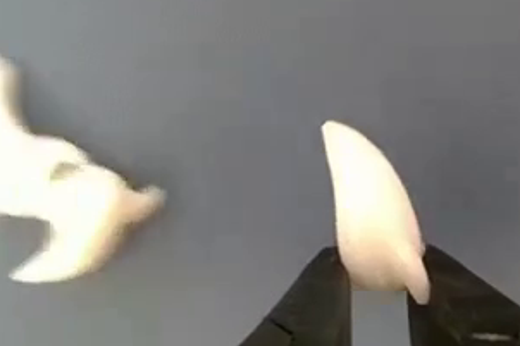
max dimension of the small white curved plastic trinket located at (381,247)	28 millimeters
width across the small white curved plastic trinket located at (381,247)	13 millimeters
depth of the small white curved plastic trinket located at (381,247)	97 millimeters
